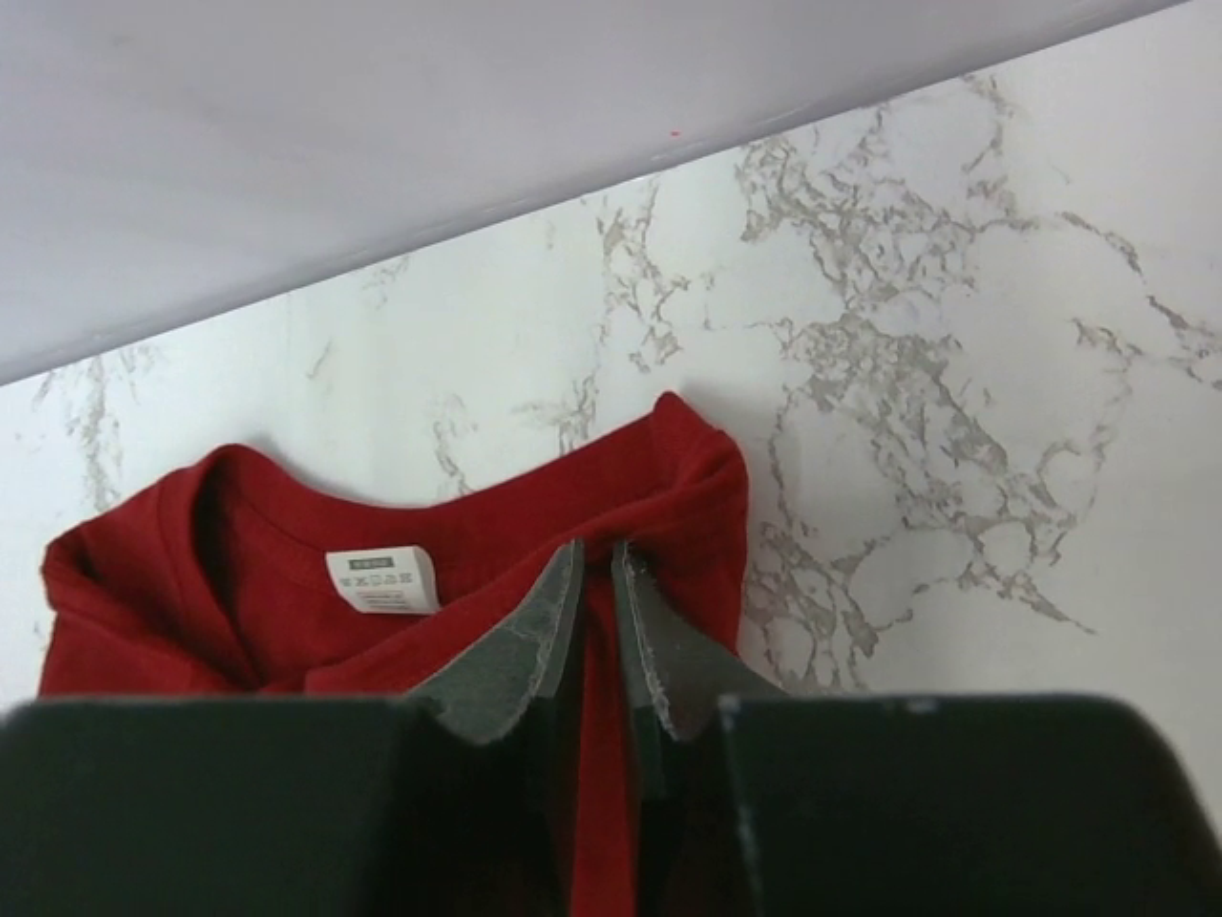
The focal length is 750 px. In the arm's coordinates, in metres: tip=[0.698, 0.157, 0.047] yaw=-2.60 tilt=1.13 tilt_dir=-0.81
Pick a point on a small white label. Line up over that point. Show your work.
Small white label: at (392, 581)
Going straight down, the gripper lands at: (607, 566)
Offset right in the picture ~ -0.062 m
Offset up in the picture ~ -0.001 m
Picture right, in the arm's axes = (cos(yaw), sin(yaw)) = (cos(-2.60), sin(-2.60)) = (-0.857, -0.516)
Picture up, in the arm's axes = (-sin(yaw), cos(yaw)) = (0.516, -0.857)
Move = offset right * picture right + offset up * picture up = -0.062 * (-0.857, -0.516) + (-0.001) * (0.516, -0.857) = (0.053, 0.033) m
Goal = tip + move = (0.698, 0.157) + (0.053, 0.033) = (0.751, 0.190) m
Distance to move = sqrt(0.053**2 + 0.033**2) = 0.062 m
Lined up before the move (within 0.02 m)? 0.062 >= 0.02, so no
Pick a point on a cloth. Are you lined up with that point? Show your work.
Cloth: at (193, 591)
Going straight down, the gripper lands at: (607, 566)
Offset right in the picture ~ -0.133 m
Offset up in the picture ~ -0.002 m
Picture right, in the arm's axes = (cos(yaw), sin(yaw)) = (cos(-2.60), sin(-2.60)) = (-0.857, -0.516)
Picture up, in the arm's axes = (-sin(yaw), cos(yaw)) = (0.516, -0.857)
Move = offset right * picture right + offset up * picture up = -0.133 * (-0.857, -0.516) + (-0.002) * (0.516, -0.857) = (0.113, 0.070) m
Goal = tip + move = (0.698, 0.157) + (0.113, 0.070) = (0.811, 0.227) m
Distance to move = sqrt(0.113**2 + 0.070**2) = 0.133 m
Lined up (within 0.02 m)? 0.133 >= 0.02, so no
